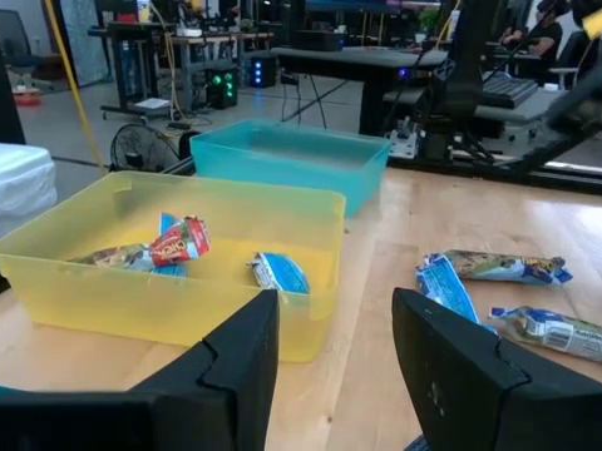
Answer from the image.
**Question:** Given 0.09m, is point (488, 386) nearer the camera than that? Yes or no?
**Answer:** Yes

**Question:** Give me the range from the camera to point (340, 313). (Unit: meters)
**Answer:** Approximately 0.364m

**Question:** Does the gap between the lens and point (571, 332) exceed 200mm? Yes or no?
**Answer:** Yes

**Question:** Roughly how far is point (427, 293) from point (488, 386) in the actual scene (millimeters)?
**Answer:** Approximately 324mm

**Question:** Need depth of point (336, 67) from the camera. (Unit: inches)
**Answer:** Approximately 45.4in

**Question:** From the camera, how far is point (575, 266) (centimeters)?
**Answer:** Approximately 45.6cm

